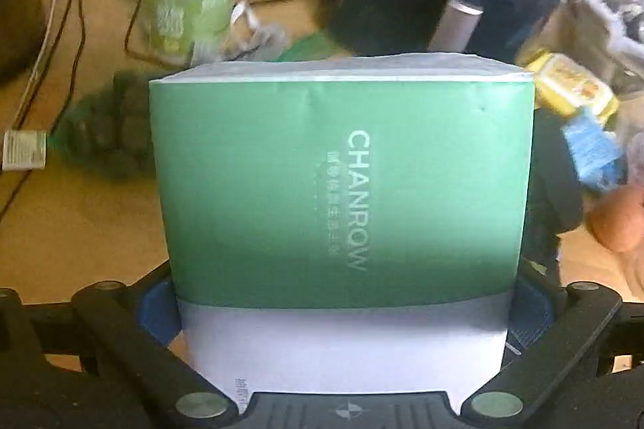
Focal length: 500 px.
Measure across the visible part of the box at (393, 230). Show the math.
Actual span ≈ 7.2 cm
Endpoints: (165, 231), (521, 230)
Span in pixels = √((521 − 165)² + (231 − 230)²) = 356 px
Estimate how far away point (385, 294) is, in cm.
9.6
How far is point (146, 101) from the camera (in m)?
0.397
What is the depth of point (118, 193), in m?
0.392
